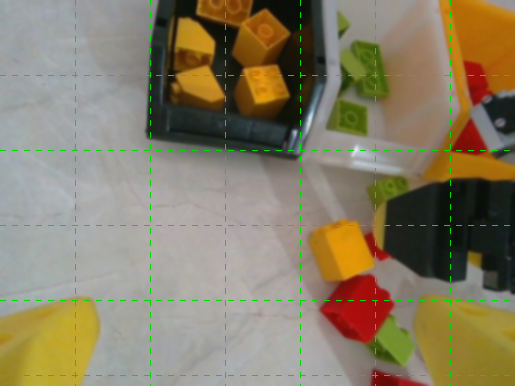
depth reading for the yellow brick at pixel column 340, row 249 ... 24.2cm
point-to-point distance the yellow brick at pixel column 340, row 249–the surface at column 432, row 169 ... 12.2cm
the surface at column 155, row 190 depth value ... 24.7cm
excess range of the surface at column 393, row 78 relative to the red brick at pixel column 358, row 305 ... 9.3cm
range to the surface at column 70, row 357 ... 8.1cm
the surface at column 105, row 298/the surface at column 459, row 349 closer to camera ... The surface at column 459, row 349
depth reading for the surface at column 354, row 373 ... 24.9cm
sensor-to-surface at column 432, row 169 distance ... 28.3cm
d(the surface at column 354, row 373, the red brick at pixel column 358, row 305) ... 6.2cm
